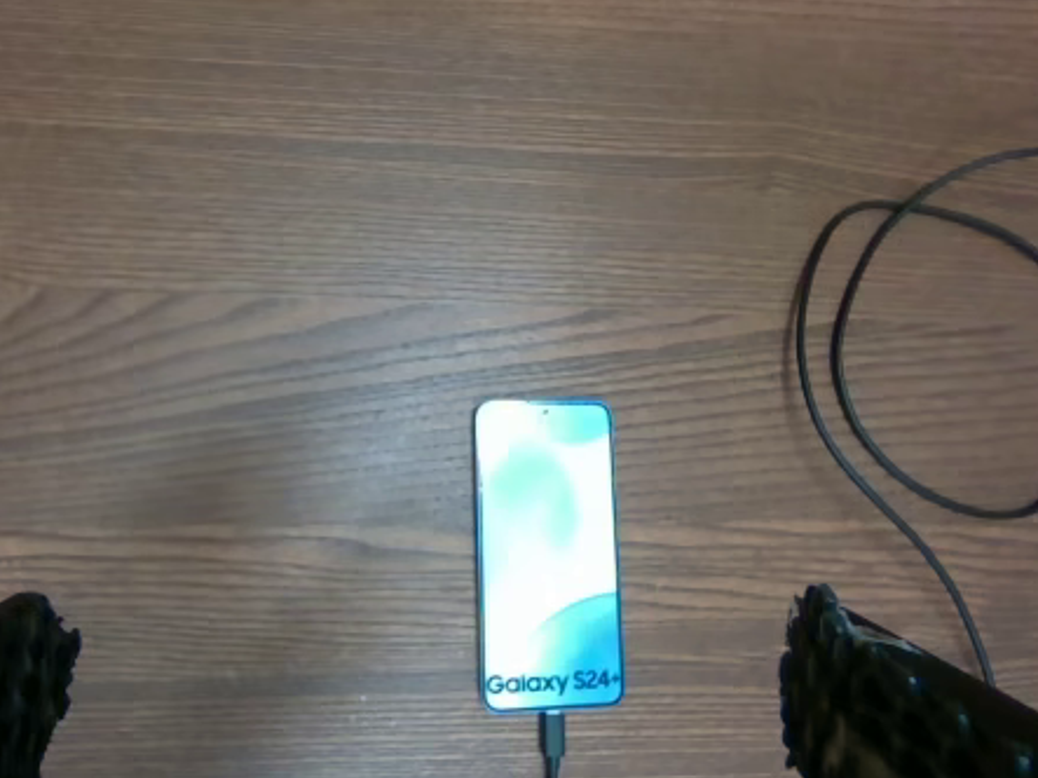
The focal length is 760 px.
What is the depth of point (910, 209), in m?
0.479
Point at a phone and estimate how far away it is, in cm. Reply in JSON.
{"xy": [544, 458], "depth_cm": 40.7}
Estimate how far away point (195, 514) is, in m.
0.382
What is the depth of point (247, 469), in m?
0.389
